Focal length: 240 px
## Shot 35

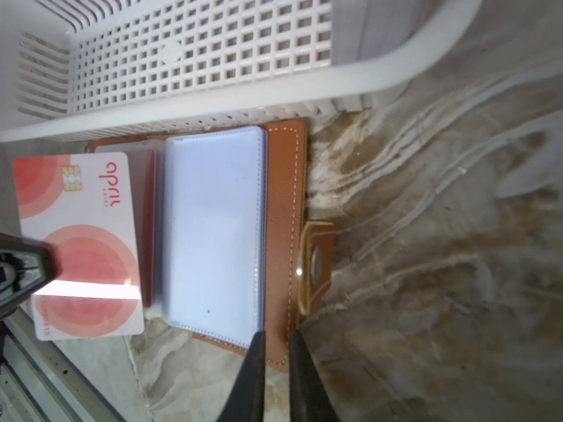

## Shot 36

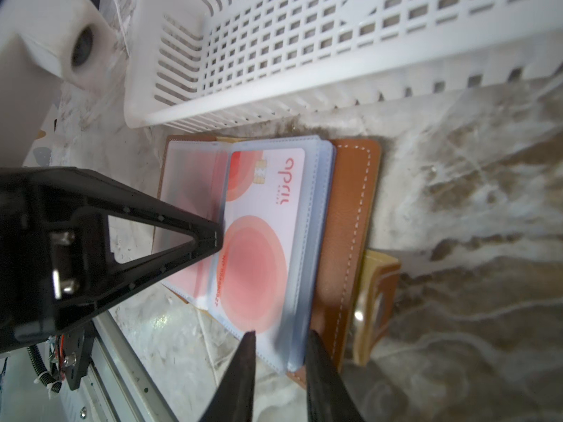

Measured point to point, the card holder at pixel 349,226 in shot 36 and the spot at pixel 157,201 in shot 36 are 9.2 centimeters apart.
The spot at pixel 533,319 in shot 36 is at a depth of 7.0 centimeters.
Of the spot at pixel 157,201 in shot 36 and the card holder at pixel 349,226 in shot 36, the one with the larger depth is the spot at pixel 157,201 in shot 36.
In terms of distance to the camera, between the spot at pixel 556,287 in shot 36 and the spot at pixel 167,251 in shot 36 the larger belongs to the spot at pixel 167,251 in shot 36.
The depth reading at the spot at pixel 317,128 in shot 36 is 11.6 centimeters.
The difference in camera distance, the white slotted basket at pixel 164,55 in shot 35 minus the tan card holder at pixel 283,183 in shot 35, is 3.5 centimeters.
